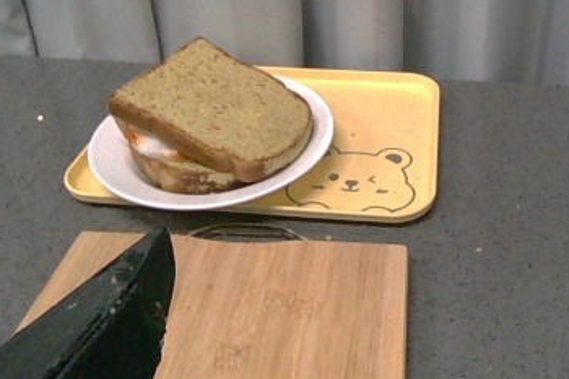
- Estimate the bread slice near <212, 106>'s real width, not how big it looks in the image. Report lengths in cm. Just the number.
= 14.1
